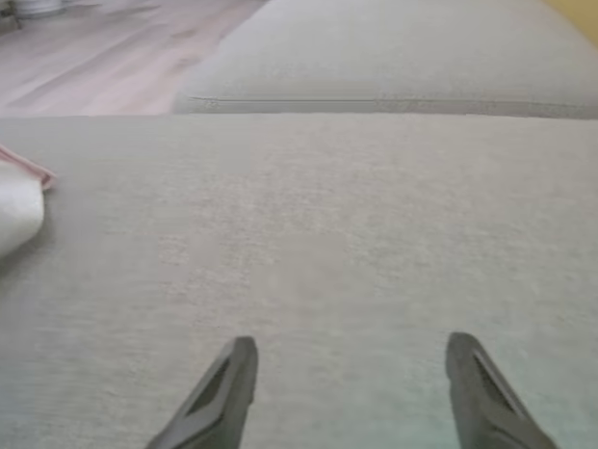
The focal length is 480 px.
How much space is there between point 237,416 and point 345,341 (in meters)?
0.080

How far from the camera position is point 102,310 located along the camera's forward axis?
18.3 centimetres

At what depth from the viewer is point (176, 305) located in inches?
7.19

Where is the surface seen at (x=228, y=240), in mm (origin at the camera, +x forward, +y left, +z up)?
(216, 31, -8)

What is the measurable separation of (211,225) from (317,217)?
0.049 m

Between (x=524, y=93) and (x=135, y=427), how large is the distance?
0.505 m

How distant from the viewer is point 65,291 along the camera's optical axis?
19.5 centimetres

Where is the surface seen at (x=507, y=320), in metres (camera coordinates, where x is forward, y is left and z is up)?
(0.164, -0.076, -0.034)

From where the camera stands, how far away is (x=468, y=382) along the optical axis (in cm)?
8.3

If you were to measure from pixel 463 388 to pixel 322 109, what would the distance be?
486mm

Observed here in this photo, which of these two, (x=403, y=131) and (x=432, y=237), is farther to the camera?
(x=403, y=131)

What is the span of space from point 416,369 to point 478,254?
0.231ft

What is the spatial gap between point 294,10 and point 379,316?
0.746 meters

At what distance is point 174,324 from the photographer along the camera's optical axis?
0.175 m

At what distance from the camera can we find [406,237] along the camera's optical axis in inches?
8.29

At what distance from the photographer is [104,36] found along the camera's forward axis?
2.557 m

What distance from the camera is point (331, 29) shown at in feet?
2.179

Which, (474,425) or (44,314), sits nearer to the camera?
(474,425)

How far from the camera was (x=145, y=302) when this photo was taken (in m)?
0.186

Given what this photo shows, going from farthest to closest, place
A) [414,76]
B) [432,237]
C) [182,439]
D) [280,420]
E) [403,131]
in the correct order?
[414,76], [403,131], [432,237], [280,420], [182,439]

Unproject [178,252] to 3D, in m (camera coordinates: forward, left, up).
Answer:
(0.211, 0.051, -0.013)

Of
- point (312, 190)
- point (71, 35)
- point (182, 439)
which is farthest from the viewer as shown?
point (71, 35)

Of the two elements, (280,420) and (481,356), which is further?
(280,420)
